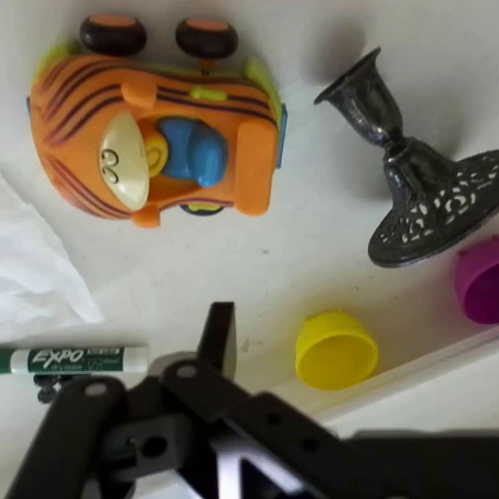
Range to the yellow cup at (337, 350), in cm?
36.2 cm

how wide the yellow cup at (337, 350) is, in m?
0.059 m

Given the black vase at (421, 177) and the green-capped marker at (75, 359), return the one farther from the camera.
the green-capped marker

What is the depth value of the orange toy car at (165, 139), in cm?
23.9 cm

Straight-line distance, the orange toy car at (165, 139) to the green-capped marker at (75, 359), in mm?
203 mm

